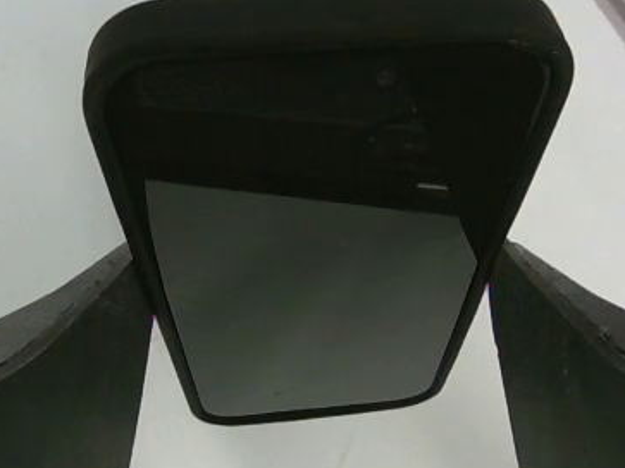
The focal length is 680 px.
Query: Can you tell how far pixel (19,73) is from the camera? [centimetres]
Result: That's 36 centimetres.
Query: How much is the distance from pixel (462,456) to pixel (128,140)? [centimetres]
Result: Roughly 28 centimetres in a straight line.
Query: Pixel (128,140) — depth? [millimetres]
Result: Approximately 101 millimetres.
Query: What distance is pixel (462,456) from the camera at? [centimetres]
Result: Depth: 33 centimetres.
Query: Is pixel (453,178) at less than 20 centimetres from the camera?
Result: yes
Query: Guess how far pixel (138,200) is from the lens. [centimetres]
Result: 11 centimetres from the camera.
